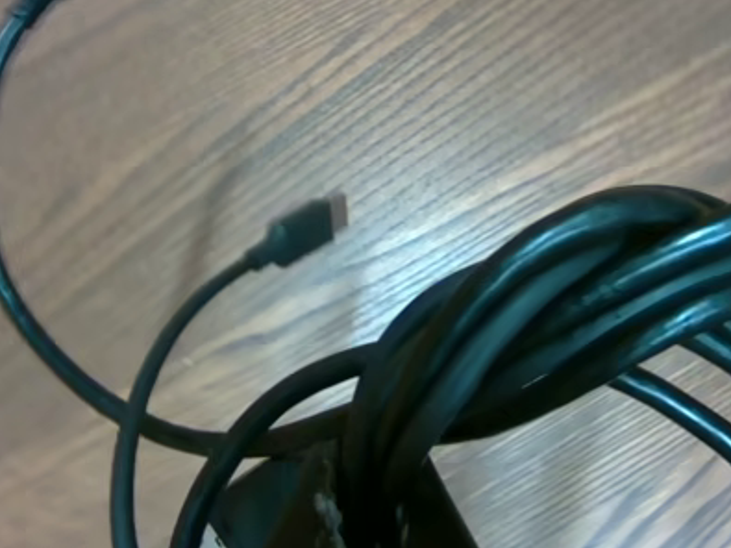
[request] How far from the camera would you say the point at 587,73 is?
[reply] about 32.8 cm
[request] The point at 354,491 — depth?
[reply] about 8.2 cm
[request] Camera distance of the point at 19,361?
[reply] about 31.5 cm
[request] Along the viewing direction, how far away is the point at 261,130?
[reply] about 33.7 cm
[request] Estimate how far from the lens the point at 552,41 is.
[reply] about 33.4 cm
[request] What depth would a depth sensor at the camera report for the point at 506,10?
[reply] about 34.2 cm
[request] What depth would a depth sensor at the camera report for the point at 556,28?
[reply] about 33.6 cm
